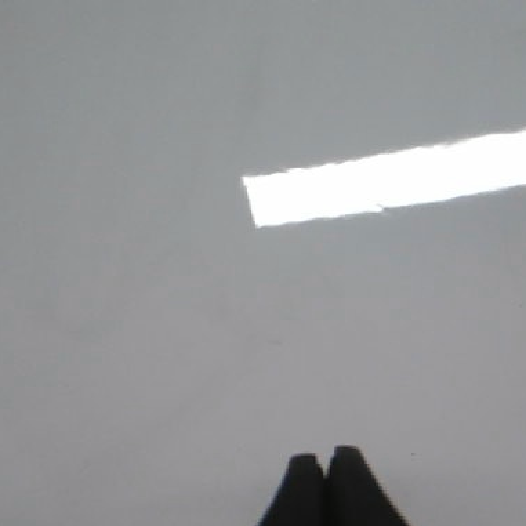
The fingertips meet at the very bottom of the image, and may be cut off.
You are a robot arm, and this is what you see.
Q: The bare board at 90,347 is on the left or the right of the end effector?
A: Left
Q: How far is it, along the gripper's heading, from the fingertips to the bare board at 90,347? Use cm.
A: 18.2 cm
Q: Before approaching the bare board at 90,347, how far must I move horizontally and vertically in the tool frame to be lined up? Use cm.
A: Left by 10.5 cm, down by 4.8 cm
